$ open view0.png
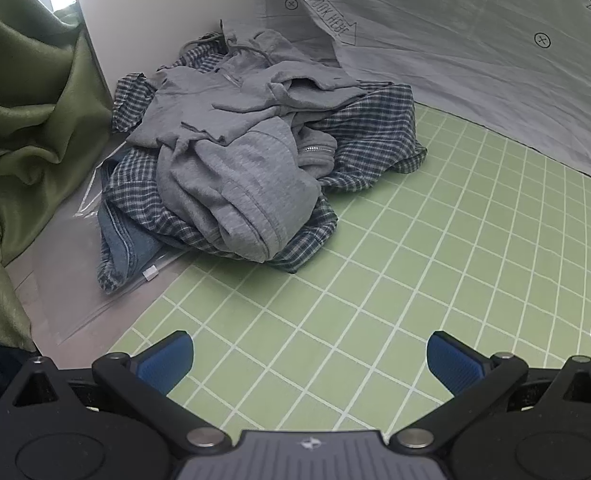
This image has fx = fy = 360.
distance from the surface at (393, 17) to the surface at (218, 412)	696 millimeters
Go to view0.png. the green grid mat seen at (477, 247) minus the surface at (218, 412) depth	94 millimeters
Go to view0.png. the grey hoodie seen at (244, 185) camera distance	355 millimeters
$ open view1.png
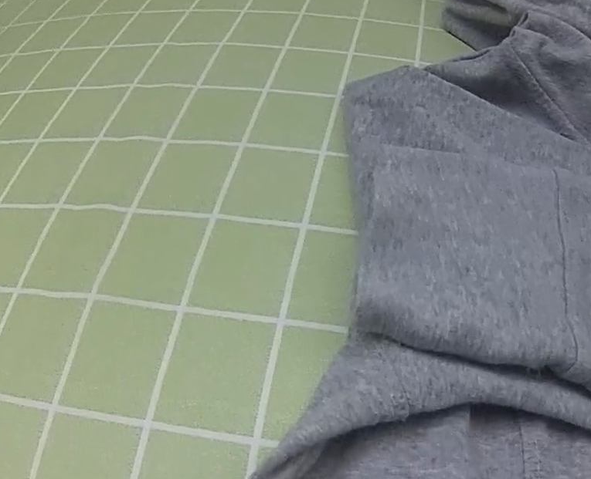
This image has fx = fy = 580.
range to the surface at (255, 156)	268 millimeters
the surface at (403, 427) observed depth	167 millimeters
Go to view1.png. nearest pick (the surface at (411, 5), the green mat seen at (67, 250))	the green mat seen at (67, 250)
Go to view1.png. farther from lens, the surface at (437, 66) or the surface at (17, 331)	the surface at (437, 66)
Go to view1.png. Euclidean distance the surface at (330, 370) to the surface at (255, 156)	120 millimeters
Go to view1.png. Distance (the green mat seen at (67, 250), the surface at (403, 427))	159 millimeters
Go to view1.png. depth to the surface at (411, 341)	176 millimeters
